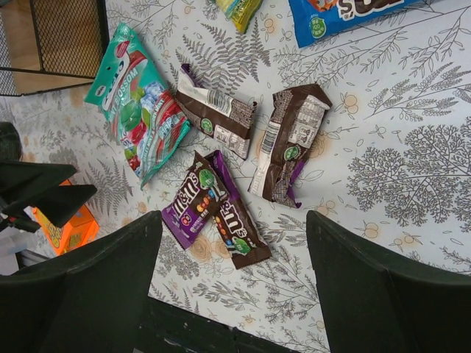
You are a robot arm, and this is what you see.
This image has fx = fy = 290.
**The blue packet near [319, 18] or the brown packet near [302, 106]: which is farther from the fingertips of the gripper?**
The blue packet.

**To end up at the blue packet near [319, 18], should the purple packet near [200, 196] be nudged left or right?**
Right.

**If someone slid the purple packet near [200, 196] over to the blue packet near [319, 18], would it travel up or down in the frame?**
Up.

